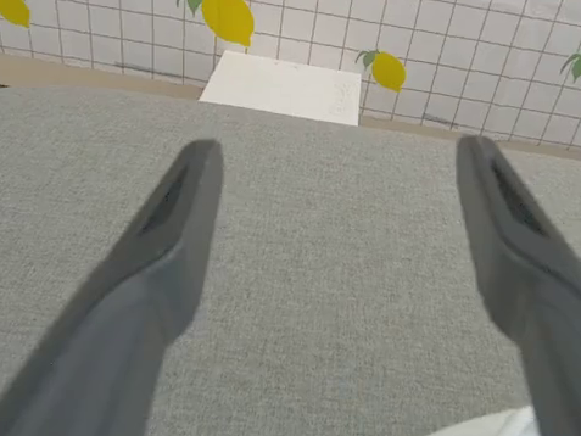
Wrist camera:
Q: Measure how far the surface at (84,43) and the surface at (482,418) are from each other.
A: 89.7cm
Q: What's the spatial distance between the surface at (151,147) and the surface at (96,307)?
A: 30.6cm
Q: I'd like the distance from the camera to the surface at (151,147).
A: 37.2cm
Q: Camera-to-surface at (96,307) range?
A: 7.8cm
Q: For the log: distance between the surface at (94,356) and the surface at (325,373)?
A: 19.6cm
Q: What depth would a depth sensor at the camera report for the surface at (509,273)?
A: 8.3cm
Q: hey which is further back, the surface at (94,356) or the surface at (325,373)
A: the surface at (325,373)
